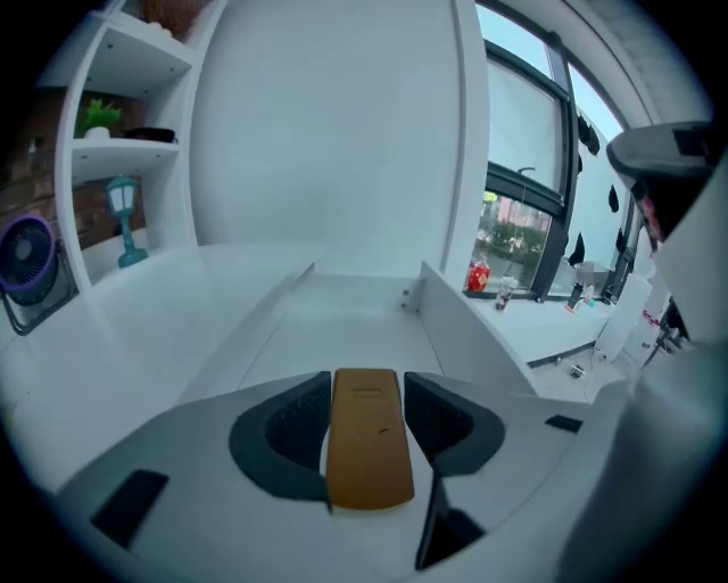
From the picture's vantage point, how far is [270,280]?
0.635ft

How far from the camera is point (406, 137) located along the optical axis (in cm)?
38.5

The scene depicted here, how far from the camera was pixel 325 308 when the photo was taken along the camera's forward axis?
360 mm

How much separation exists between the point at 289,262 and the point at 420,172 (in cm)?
44.2

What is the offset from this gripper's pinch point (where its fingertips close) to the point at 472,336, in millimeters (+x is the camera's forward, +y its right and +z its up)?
(63, 112, -1)

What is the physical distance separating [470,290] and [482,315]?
3.035 ft

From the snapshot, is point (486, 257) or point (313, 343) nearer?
point (313, 343)

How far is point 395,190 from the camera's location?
1.484ft

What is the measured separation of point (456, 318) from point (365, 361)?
0.477ft

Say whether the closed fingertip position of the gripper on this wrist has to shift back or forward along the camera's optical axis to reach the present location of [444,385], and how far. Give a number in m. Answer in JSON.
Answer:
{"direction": "back", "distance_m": 0.039}

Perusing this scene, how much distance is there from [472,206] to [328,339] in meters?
0.563

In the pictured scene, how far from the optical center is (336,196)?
44.9cm

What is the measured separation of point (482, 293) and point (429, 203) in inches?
30.13

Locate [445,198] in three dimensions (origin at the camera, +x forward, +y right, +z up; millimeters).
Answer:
(467, 243, 276)

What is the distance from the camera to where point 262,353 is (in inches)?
9.27

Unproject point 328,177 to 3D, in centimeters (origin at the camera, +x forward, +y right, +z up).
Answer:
(42.4, -10.7, 31.0)

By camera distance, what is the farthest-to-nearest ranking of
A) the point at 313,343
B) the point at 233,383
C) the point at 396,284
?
the point at 396,284
the point at 313,343
the point at 233,383

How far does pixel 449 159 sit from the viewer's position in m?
0.416

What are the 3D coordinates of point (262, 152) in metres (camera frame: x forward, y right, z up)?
(0.370, -0.299, 0.391)

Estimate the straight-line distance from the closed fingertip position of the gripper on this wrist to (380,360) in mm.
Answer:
153

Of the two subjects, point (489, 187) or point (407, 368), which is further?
point (489, 187)

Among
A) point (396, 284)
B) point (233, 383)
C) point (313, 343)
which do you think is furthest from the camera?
point (396, 284)

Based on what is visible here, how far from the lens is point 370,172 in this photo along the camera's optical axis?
0.426 m

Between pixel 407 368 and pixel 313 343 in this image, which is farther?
pixel 313 343

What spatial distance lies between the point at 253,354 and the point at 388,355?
207mm

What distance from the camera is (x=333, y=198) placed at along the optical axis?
45.2cm

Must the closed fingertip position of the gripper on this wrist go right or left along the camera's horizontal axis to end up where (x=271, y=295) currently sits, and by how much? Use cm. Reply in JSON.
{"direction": "left", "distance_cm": 10.3}
